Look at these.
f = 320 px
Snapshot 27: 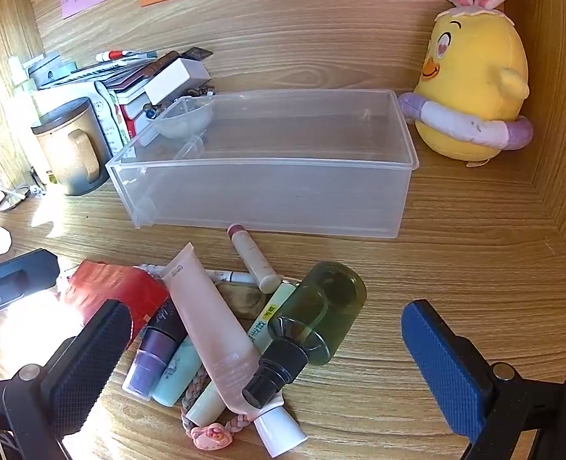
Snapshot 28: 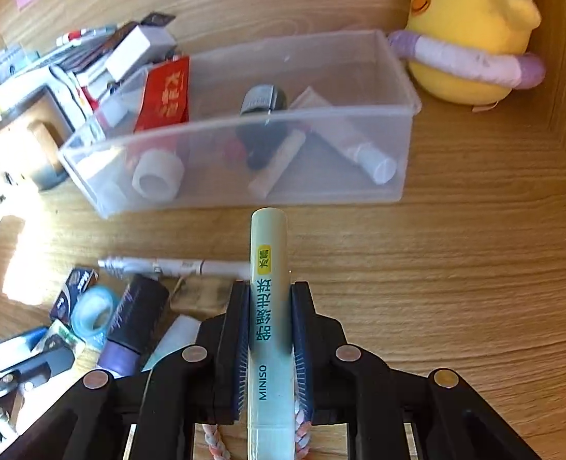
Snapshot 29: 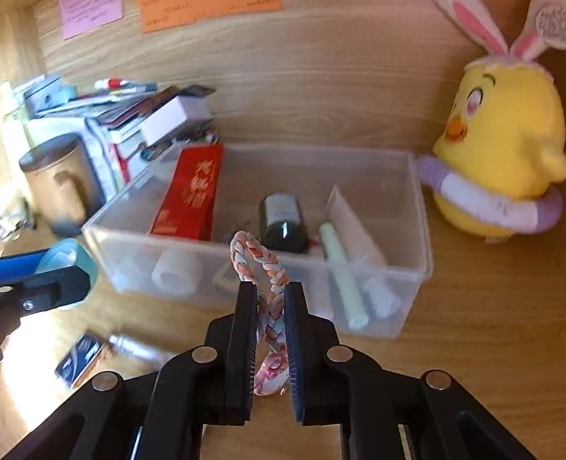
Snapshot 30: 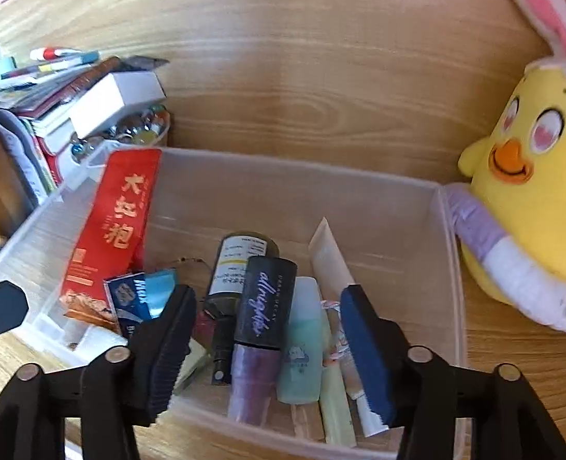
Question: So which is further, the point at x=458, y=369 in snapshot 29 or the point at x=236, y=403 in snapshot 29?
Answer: the point at x=458, y=369 in snapshot 29

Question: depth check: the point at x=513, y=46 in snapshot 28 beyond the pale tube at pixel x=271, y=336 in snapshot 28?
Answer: yes

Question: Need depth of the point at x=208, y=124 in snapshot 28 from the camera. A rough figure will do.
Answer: 18 cm

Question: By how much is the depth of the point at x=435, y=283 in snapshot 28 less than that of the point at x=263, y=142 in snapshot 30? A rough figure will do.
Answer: 15 cm

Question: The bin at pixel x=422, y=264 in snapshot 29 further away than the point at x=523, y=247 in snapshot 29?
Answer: no

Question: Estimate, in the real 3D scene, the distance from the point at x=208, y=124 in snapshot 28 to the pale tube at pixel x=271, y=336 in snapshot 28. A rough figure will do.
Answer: 13 cm

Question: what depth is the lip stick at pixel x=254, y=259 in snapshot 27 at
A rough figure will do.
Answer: 23 cm

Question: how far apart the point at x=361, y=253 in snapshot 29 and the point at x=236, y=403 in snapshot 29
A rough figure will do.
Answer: 21 cm

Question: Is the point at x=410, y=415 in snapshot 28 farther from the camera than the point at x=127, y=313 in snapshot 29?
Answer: no

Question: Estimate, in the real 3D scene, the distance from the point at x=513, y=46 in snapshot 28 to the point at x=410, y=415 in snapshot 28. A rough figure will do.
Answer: 27 cm

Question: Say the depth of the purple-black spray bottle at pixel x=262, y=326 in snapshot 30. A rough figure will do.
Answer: 14 cm

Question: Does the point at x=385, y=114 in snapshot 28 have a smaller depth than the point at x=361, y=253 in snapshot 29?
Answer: yes

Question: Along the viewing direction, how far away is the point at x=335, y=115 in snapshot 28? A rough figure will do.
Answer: 16 cm

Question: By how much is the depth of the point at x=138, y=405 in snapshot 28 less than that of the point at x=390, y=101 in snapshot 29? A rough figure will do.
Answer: 29 cm

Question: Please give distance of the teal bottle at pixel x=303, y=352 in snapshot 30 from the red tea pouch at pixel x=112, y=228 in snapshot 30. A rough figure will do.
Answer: 15 cm

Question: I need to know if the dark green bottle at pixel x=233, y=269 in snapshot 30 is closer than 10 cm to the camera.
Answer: no

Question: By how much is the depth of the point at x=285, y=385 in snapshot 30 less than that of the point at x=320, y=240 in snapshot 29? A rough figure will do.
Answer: 14 cm

